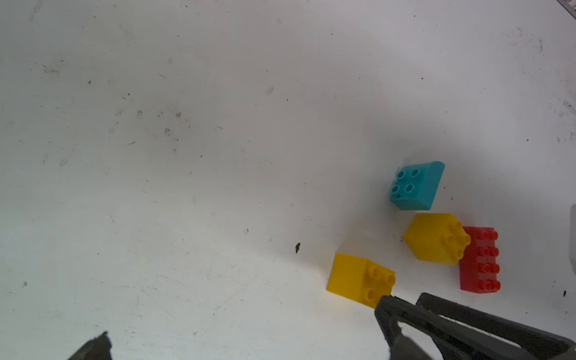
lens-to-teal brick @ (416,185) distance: 31.7cm.
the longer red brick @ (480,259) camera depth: 36.4cm.
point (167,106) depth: 22.8cm.
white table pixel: (48,140)
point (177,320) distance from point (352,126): 22.1cm.
